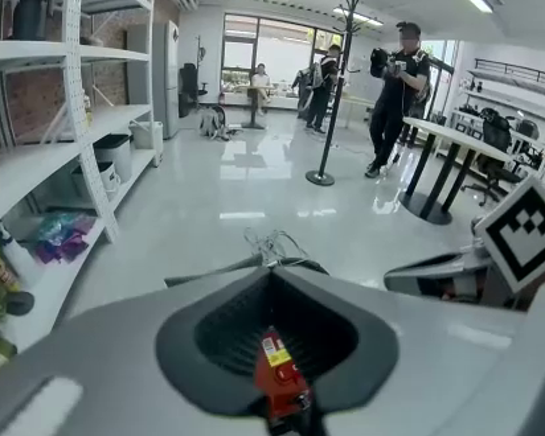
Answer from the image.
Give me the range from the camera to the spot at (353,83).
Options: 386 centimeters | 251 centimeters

386 centimeters

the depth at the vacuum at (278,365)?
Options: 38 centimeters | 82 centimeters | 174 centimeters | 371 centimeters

38 centimeters

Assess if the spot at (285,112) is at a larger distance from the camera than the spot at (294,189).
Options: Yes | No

Yes

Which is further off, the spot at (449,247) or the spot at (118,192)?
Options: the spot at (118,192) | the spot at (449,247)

the spot at (449,247)

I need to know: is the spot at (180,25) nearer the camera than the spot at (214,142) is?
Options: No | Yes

No

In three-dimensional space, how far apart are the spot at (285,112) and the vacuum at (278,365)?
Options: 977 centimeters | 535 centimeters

535 centimeters

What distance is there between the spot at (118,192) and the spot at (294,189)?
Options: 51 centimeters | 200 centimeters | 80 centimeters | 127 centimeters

127 centimeters

